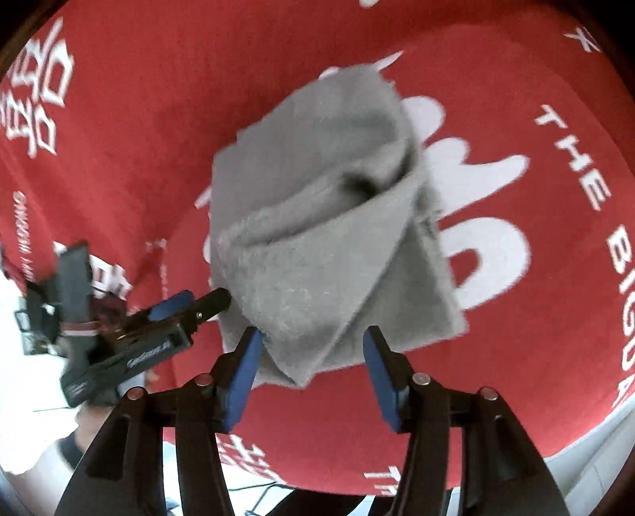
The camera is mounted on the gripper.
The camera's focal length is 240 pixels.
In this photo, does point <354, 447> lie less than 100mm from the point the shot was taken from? No
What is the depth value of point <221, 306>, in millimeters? 214mm
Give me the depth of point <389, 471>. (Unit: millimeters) 162mm
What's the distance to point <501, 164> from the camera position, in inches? 5.3in
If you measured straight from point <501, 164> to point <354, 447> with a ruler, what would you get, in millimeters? 271mm
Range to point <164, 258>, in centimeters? 46.3cm
